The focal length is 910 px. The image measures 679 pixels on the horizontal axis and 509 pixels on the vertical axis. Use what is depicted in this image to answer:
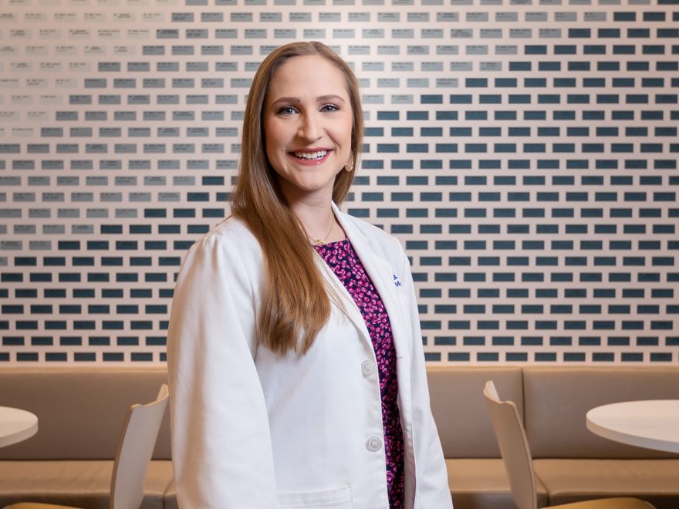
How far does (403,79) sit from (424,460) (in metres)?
2.78

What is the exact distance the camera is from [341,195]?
61.4 inches

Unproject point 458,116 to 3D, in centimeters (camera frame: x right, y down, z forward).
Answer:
(51, -60, 402)

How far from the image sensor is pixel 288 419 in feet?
4.20

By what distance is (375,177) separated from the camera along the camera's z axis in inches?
157

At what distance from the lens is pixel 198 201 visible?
3960 mm

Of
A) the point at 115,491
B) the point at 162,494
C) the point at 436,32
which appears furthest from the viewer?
the point at 436,32

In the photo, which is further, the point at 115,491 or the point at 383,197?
the point at 383,197

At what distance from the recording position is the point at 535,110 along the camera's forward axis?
4044mm

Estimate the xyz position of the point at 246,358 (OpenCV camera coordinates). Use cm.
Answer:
(-12, 14, 120)

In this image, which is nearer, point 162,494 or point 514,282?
point 162,494

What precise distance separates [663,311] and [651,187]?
1.81 feet

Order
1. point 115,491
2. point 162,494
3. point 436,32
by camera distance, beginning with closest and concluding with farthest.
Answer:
1. point 115,491
2. point 162,494
3. point 436,32

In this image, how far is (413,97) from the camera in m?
4.00

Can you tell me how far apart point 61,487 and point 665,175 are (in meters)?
2.84

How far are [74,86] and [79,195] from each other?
18.6 inches

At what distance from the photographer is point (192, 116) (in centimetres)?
392

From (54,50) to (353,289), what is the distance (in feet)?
9.47

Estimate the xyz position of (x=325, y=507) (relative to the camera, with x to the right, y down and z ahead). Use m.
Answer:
(-0.02, 0.35, 1.28)

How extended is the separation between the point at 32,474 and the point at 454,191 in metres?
2.13

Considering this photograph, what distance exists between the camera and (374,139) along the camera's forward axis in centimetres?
399

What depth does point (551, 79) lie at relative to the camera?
13.3ft
